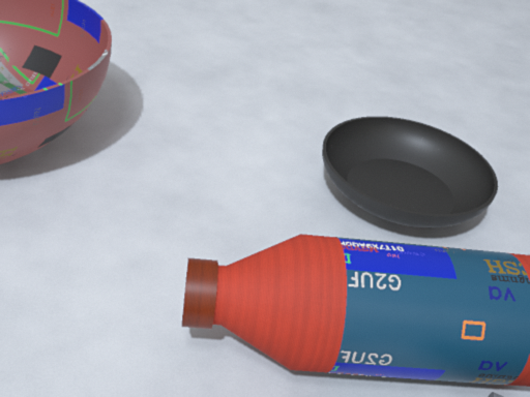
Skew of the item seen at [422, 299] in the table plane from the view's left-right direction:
2 deg
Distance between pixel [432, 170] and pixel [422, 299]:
7.4 in
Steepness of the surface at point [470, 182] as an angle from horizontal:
42 deg
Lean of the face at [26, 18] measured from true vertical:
19 deg
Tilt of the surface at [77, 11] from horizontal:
85 deg
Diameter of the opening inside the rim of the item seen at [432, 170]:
4.1 in
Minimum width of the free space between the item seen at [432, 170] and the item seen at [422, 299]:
1.8 in
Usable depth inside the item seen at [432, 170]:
0.8 in
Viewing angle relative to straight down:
54 deg
